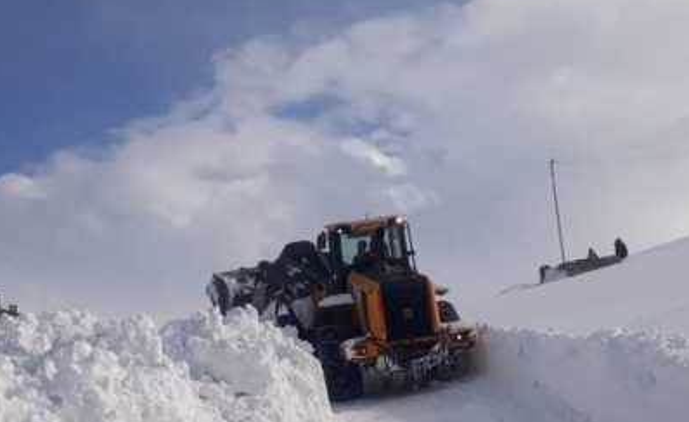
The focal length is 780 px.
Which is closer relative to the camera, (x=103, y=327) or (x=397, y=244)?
(x=103, y=327)

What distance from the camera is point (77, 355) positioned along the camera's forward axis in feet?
16.3

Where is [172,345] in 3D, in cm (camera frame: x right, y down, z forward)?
(-190, 148, 856)

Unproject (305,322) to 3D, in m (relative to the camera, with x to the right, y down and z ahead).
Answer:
(-0.66, 1.89, 13.11)

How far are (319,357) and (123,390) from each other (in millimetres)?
6818

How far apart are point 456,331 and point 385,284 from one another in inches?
51.3

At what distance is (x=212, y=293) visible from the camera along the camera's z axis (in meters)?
16.7

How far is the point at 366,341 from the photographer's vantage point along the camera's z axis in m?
11.4

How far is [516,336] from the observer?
35.6 ft

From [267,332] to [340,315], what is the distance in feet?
9.26

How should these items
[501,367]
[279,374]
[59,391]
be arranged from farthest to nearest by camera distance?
[501,367] → [279,374] → [59,391]

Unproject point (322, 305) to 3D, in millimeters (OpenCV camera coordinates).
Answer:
(-351, 1535, 12632)

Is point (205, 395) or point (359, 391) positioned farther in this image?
point (359, 391)

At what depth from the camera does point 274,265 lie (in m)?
14.4

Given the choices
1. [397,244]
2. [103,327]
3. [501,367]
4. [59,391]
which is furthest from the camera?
[397,244]

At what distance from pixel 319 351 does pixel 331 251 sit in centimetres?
220

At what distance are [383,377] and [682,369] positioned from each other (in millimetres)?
7149

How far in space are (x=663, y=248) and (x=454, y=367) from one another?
19.7 m

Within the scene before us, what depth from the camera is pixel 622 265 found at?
26370 millimetres

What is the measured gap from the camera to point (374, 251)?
13147mm

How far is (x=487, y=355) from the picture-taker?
39.3ft

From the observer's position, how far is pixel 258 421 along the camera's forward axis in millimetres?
6746

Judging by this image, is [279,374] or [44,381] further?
[279,374]
